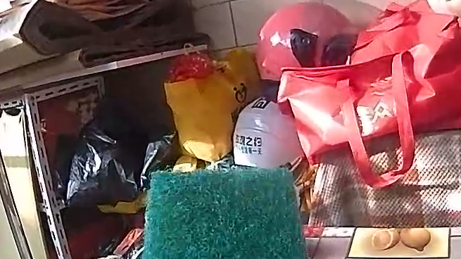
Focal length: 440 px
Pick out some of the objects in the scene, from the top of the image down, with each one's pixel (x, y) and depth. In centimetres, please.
pink helmet: [312, 34], 89.0 cm
red plastic bag: [190, 65], 101.9 cm
yellow plastic bag: [205, 108], 104.2 cm
white helmet: [265, 135], 99.7 cm
black plastic bag: [162, 153], 112.7 cm
black plastic bag: [105, 168], 112.6 cm

